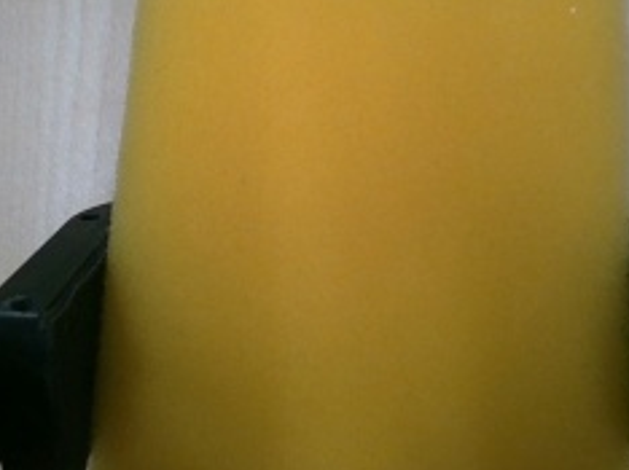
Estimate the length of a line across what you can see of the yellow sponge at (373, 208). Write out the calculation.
Physical size ≈ 6.0 cm
Opposite edges: (116, 208), (627, 208)
Size in pixels = 627 − 116 = 511 px
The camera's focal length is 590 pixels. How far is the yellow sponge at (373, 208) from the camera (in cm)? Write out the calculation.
Depth = focal length × physical size / size in pixels = 590 × 6.0 / 511 = 6.9 cm
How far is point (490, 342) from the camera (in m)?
0.06
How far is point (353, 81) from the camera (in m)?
0.07
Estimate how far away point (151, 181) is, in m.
0.07
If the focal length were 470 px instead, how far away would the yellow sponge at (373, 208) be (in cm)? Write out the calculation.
Depth = focal length × physical size / size in pixels = 470 × 6.0 / 511 = 5.5 cm
